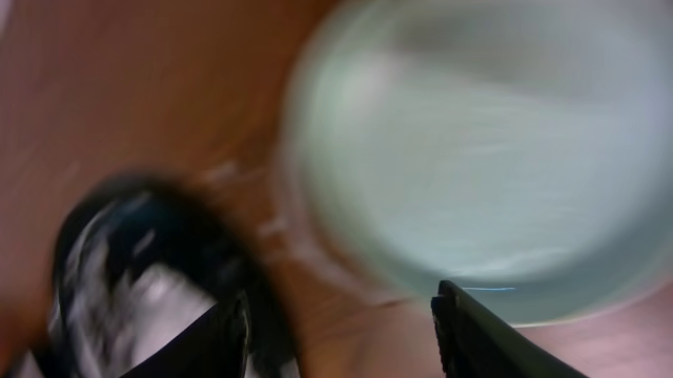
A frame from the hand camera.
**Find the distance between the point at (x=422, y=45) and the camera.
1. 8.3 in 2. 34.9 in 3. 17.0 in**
1

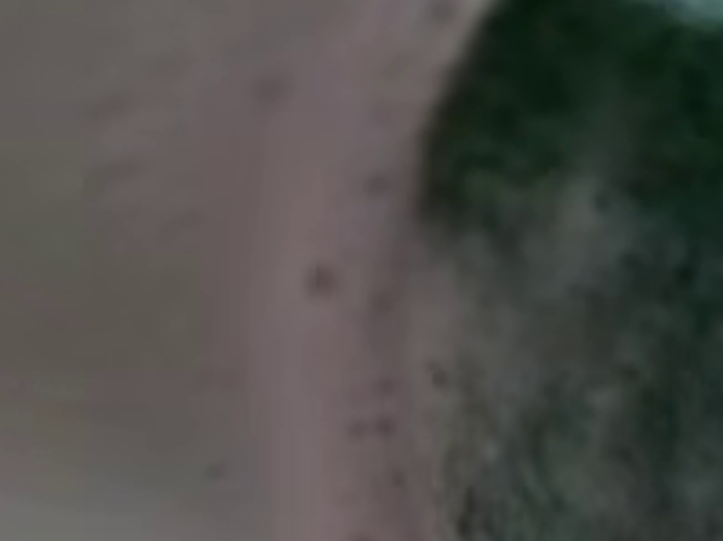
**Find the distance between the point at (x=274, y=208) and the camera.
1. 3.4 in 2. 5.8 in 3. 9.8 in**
1

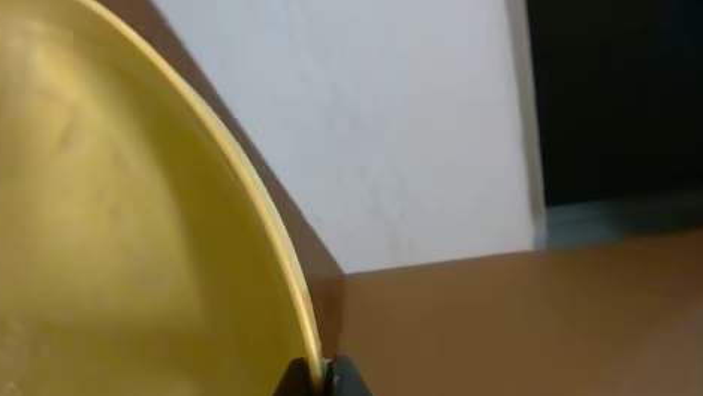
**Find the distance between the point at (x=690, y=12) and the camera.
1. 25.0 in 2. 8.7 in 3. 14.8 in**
1

